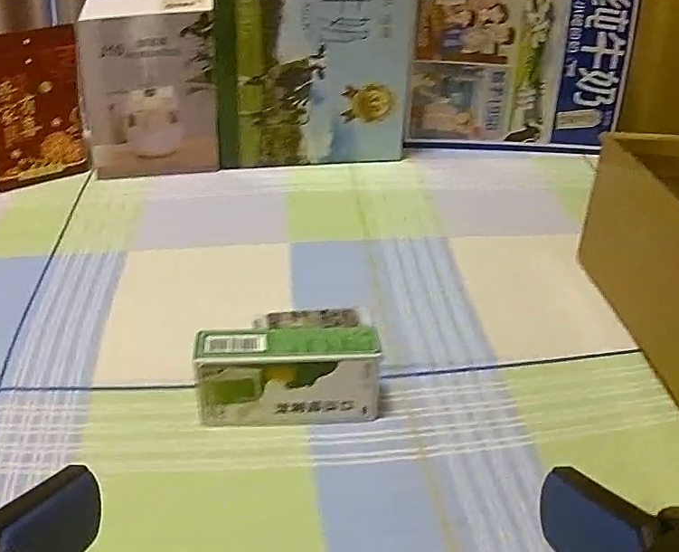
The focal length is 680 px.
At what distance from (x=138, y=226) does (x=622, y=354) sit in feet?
1.470

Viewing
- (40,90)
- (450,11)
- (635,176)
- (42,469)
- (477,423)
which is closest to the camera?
(42,469)

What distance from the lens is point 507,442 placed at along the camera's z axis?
16.81 inches

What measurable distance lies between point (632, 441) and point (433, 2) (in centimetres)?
50.2

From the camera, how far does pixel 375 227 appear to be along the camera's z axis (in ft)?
2.101

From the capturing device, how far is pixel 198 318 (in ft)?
1.701

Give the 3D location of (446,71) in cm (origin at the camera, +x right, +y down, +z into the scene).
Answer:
(12.2, -23.4, 74.1)

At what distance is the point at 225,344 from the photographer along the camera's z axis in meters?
0.416

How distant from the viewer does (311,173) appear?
72.4cm

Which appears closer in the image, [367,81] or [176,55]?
[176,55]

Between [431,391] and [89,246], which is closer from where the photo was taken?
[431,391]

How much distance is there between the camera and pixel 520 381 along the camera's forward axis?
0.475m

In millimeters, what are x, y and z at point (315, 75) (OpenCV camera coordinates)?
(-25, -208, 681)

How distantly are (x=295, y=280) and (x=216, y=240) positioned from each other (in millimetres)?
95

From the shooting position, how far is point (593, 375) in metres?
0.483

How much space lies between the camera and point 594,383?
1.562 ft

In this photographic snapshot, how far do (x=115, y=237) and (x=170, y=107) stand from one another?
0.155 metres

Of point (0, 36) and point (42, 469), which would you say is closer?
point (42, 469)

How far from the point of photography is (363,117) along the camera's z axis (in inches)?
28.35

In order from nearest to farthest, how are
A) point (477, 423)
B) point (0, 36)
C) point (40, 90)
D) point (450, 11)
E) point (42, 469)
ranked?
point (42, 469), point (477, 423), point (0, 36), point (40, 90), point (450, 11)

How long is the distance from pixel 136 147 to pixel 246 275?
22.5cm

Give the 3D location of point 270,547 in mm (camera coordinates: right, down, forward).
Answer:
(-38, 150, 354)

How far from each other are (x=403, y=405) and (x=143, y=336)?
0.203m
